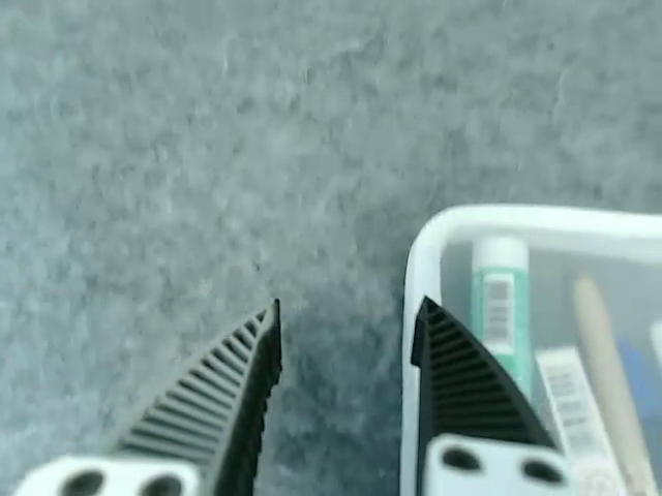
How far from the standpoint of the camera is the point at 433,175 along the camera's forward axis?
0.632 ft

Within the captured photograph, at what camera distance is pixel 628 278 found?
0.17 m

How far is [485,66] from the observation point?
0.697ft

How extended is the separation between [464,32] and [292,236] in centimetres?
12.9

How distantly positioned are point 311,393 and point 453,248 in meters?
0.07

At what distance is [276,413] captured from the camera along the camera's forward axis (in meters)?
0.16

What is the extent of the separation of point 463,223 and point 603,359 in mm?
66

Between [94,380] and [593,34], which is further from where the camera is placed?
[593,34]

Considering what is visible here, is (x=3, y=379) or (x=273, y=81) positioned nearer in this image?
(x=3, y=379)

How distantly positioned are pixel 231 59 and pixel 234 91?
0.057ft

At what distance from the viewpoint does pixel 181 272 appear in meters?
0.17

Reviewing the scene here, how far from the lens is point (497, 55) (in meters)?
0.21

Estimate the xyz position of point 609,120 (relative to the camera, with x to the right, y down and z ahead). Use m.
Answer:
(0.122, -0.058, 0.205)

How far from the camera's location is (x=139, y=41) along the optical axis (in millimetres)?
210

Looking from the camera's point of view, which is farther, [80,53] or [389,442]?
[80,53]

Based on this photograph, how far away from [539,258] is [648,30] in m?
0.14

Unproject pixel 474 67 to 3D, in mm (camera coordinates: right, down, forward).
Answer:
(65, -83, 212)

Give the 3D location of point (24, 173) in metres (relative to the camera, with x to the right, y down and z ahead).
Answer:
(-0.121, -0.031, 0.185)

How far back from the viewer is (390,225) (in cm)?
18.5

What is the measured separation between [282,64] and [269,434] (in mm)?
154

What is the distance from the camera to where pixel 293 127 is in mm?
198
